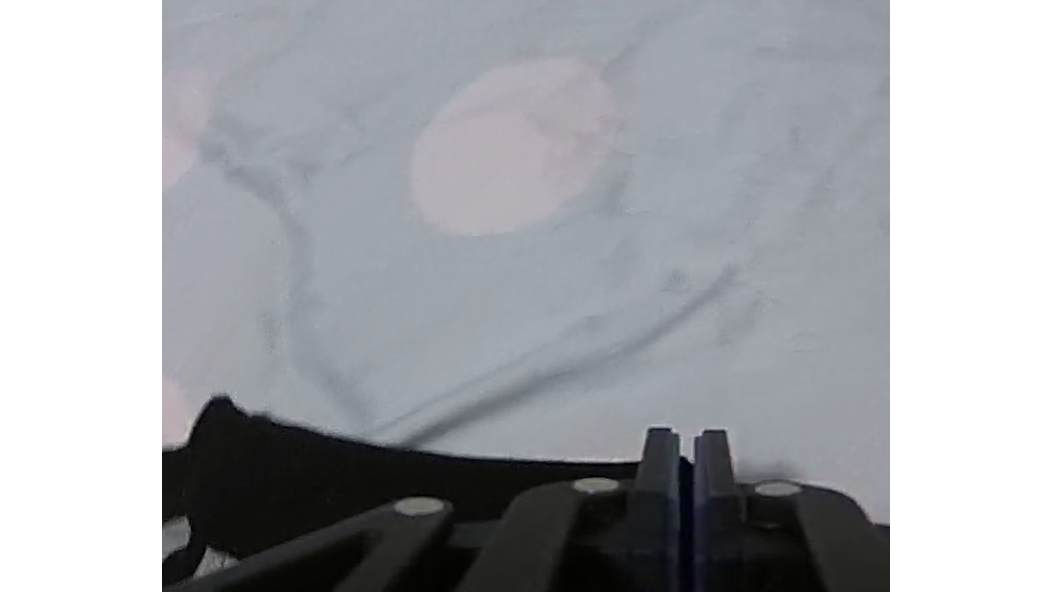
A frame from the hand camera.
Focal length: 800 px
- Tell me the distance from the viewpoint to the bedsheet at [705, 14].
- ~26.6 cm
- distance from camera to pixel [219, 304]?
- ~28.7 cm
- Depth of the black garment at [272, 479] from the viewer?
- ~23.8 cm
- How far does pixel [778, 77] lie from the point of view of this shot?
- ~24.5 cm
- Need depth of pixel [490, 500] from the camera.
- ~21.8 cm
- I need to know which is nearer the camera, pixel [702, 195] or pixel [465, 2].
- Pixel [702, 195]
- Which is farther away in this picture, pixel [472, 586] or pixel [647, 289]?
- Pixel [647, 289]
